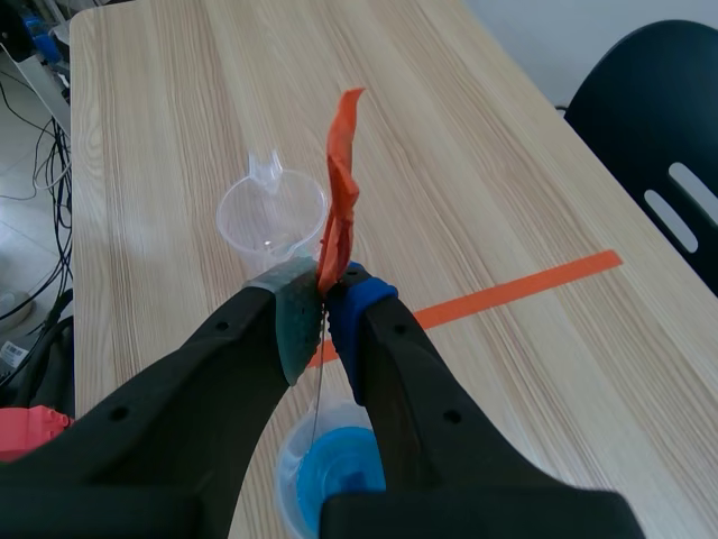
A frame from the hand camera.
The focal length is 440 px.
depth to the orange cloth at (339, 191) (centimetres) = 10
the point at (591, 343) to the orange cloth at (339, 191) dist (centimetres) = 38
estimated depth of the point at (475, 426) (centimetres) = 6
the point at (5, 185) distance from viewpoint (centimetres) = 143
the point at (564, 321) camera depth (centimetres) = 41
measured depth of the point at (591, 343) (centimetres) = 40
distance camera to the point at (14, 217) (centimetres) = 136
